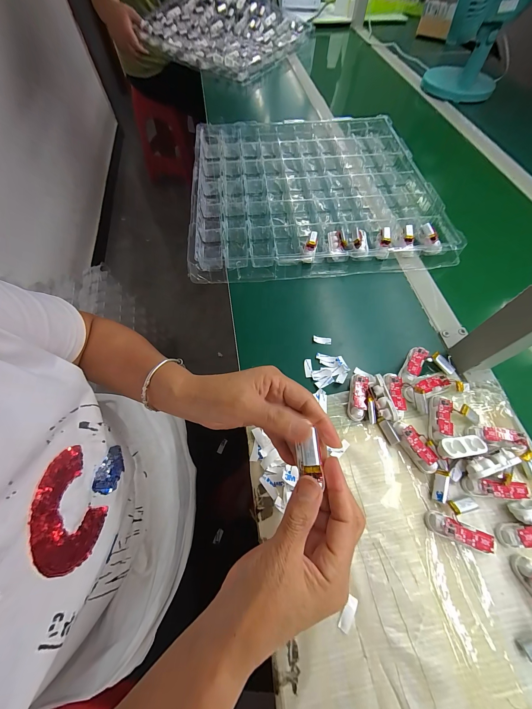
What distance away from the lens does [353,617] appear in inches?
9.42

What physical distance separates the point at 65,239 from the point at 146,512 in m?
2.06

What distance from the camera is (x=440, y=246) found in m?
0.43

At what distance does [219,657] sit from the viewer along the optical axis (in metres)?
0.16

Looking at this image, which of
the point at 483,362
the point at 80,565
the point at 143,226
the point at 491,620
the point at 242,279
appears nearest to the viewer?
the point at 80,565

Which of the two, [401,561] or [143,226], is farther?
[143,226]

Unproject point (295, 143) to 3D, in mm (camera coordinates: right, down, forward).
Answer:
(70, -493, 596)

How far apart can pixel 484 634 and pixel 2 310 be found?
0.51 meters

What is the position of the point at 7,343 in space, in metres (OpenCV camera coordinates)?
(-0.205, -0.009, 0.202)

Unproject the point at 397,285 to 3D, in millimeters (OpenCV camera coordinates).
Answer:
(220, -115, 426)

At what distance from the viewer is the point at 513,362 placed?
60.9 centimetres

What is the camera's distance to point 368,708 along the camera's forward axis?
21.4cm

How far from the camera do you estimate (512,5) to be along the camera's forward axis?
615mm

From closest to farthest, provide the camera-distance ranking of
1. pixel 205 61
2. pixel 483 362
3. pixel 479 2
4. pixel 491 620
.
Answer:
pixel 491 620
pixel 483 362
pixel 479 2
pixel 205 61

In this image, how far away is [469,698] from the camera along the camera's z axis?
0.22 m

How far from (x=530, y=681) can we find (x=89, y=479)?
0.43 m

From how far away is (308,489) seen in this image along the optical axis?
0.592 feet

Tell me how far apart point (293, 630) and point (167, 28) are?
1533 mm

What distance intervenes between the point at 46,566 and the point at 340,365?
0.34 meters

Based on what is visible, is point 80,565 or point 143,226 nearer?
point 80,565

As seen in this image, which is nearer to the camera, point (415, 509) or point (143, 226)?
point (415, 509)

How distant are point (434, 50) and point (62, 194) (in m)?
2.11

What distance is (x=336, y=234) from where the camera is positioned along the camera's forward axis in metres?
0.45
